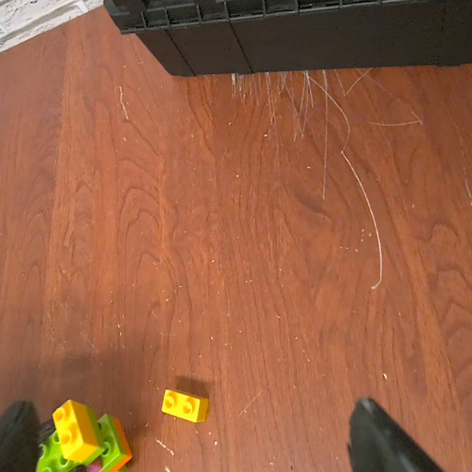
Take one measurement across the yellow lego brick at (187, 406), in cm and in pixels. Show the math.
Real span ≈ 3.7 cm
Opposite edges: (162, 401), (207, 411)
Apparent span = √((207 - 162)² + (411 - 401)²) = 46 px
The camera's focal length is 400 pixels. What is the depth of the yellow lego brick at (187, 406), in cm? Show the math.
Depth = focal length × real span / apparent span = 400 × 3.7 / 46 = 32.2 cm
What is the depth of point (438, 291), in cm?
29.1
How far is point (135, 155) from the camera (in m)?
0.46
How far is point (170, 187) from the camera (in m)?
0.42
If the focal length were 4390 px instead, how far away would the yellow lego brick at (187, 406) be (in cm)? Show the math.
Depth = focal length × real span / apparent span = 4390 × 3.7 / 46 = 353.1 cm
